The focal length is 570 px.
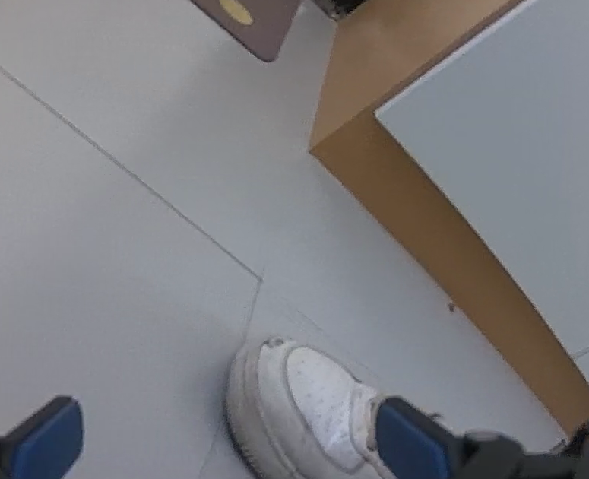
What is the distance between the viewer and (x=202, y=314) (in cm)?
40.0

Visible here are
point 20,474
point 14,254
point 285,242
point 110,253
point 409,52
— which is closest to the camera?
point 20,474

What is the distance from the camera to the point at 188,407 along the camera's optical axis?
0.350 metres

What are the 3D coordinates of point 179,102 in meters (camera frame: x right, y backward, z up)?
(-0.105, -0.505, 0.129)

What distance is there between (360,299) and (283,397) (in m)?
0.233

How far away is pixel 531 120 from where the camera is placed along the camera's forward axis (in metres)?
0.584

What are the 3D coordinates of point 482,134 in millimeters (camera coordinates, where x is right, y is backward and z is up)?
(213, -601, 118)

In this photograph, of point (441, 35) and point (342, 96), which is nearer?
point (441, 35)

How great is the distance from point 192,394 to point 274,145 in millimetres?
311

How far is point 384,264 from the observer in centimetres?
64.7

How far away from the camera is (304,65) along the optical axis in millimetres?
760

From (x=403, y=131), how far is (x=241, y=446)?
0.391 m

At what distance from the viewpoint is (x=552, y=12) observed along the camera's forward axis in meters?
0.508

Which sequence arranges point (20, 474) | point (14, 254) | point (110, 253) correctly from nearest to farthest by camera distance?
point (20, 474), point (14, 254), point (110, 253)

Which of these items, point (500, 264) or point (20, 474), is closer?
point (20, 474)

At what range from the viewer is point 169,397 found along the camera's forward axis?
34.3cm

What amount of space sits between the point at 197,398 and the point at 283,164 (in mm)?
296

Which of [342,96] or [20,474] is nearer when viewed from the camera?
[20,474]

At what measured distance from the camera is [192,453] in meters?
0.334

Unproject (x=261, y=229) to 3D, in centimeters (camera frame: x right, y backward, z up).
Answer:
(-2.9, -50.4, 0.9)

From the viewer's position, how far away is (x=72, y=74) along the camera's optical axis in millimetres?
416

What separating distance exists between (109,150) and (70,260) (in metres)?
0.109

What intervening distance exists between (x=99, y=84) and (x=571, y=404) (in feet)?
2.917
